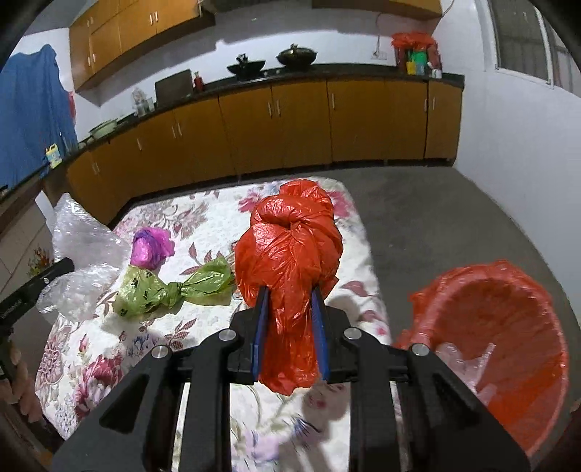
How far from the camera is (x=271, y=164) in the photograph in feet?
5.39

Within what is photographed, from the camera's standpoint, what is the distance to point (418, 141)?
1.47m

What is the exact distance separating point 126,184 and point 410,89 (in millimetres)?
2570

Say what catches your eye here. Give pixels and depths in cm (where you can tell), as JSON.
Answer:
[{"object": "purple bag", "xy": [151, 246], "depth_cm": 30.6}, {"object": "knotted red plastic bag", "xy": [290, 246], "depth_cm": 11.8}, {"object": "knotted green bag", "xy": [171, 288], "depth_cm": 25.5}, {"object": "bin", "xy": [508, 326]}, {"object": "table", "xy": [203, 222], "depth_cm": 39.9}]

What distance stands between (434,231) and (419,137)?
0.91 m

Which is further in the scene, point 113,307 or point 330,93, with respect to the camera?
point 330,93

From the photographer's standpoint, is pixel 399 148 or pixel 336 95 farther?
pixel 399 148

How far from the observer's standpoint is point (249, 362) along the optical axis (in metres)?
0.06

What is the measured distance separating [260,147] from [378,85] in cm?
99.5

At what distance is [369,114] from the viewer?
137.5cm

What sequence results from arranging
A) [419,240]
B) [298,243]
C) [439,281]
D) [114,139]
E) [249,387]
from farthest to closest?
[114,139] > [419,240] > [439,281] > [249,387] > [298,243]

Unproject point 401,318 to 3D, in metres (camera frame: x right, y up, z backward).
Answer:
(0.402, -0.297, -0.702)

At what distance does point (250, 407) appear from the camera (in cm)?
15.3

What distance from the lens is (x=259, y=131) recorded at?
147.7 cm

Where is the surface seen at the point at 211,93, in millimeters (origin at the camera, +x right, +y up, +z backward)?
(-554, 1006, -1277)

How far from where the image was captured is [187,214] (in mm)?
433

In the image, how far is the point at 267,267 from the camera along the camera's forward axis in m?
0.12

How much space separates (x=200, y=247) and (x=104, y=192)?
1.86 m
